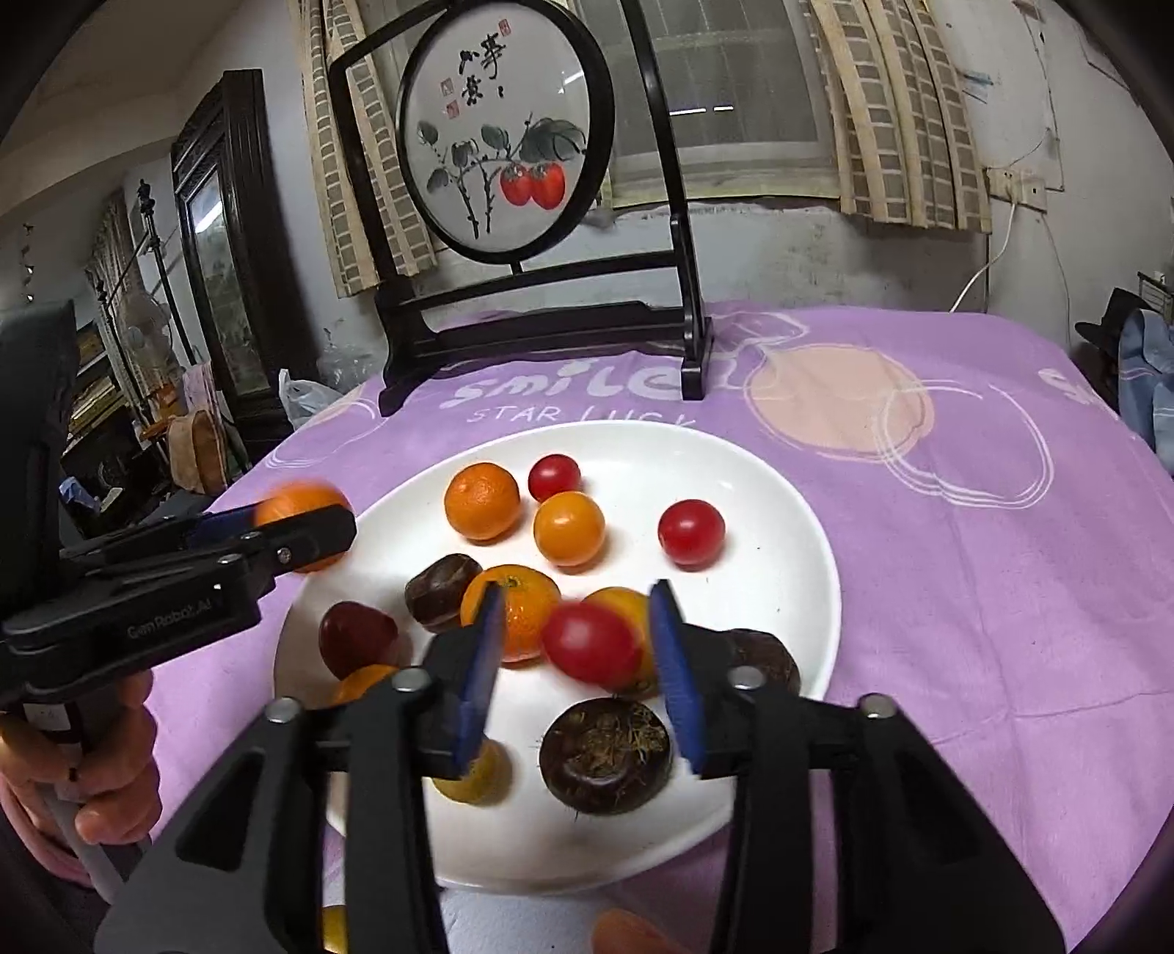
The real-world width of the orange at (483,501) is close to 0.043 meters.
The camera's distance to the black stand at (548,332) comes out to 0.447 meters.
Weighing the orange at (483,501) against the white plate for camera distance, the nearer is the white plate.
